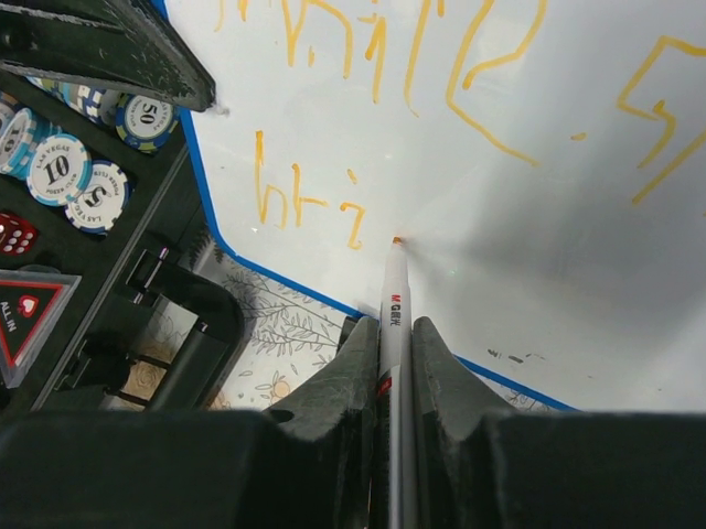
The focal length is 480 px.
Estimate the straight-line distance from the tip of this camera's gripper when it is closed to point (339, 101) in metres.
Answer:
0.075

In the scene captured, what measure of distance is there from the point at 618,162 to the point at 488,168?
37mm

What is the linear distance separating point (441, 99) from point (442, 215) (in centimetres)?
4.3

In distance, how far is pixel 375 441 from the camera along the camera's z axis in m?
0.100

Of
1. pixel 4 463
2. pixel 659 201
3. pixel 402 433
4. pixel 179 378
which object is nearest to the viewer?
pixel 4 463

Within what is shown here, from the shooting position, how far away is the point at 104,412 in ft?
0.119

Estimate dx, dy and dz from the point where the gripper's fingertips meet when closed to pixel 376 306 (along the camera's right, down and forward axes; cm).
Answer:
(-0.2, 0.0, 8.3)

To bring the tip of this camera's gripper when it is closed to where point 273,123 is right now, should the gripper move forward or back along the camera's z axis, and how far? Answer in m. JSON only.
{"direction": "forward", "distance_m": 0.030}

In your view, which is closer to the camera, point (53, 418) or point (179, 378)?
point (53, 418)

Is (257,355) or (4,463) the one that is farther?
(257,355)

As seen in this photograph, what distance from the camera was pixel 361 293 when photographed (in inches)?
9.03

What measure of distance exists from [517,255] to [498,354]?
0.064 meters

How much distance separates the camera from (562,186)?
0.436 ft

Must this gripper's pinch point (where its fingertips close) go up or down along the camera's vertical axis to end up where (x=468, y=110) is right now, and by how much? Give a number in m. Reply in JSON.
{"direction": "up", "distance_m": 0.064}

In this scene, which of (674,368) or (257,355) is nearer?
(674,368)

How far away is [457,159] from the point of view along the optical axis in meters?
0.146

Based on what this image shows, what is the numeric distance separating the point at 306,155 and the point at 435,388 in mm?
117

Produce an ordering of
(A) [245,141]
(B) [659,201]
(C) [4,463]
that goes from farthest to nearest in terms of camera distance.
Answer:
(A) [245,141]
(B) [659,201]
(C) [4,463]

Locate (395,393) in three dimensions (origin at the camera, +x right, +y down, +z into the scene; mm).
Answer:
(10, 29, 107)

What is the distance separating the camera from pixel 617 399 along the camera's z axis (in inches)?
7.26

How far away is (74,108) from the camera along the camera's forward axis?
275mm

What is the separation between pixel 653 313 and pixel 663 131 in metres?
0.064

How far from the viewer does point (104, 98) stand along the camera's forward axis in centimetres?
25.9

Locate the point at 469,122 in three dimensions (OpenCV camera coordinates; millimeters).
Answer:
(34, -41, 136)

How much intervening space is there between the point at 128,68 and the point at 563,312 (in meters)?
0.183

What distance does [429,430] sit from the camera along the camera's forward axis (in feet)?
0.232

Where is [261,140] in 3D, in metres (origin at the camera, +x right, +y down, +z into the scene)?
(-0.035, -0.048, 0.188)
